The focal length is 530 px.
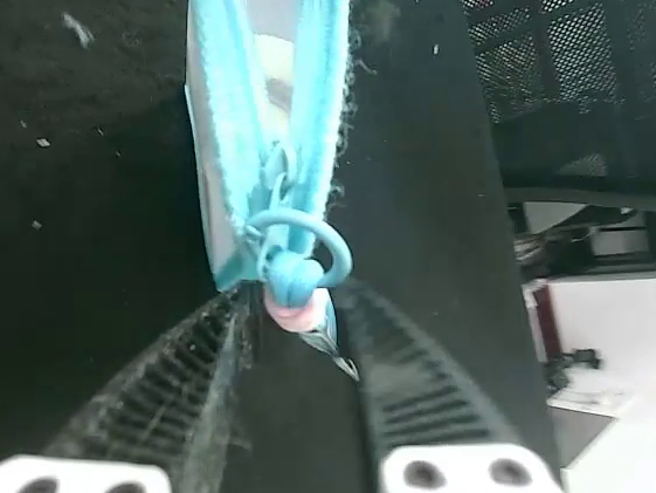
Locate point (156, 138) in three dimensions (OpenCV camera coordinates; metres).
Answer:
(-0.090, -0.056, 0.276)

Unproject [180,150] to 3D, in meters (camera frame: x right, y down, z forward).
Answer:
(-0.079, -0.051, 0.282)

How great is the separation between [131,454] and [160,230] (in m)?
0.198

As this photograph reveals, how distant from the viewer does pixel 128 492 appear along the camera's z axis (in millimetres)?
76

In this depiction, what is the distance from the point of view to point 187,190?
0.282 meters

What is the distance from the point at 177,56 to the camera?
0.924 feet

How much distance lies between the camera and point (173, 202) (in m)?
0.277

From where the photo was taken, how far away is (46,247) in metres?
0.240

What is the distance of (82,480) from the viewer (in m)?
0.076

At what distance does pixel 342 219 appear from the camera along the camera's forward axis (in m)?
0.372

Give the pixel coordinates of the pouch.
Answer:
(235,95)

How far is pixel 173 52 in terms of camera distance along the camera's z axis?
0.920ft
